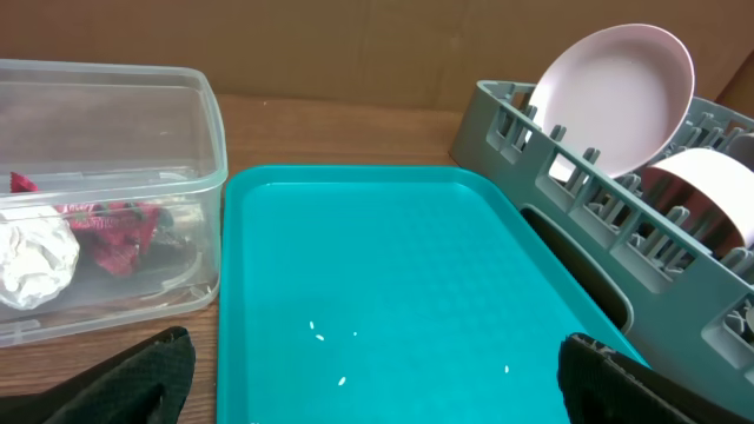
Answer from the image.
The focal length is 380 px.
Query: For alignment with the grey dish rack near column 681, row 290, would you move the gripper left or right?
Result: right
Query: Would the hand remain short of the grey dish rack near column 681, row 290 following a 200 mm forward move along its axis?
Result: No.
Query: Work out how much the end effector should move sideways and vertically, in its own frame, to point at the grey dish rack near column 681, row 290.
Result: 224 mm right / 101 mm down.
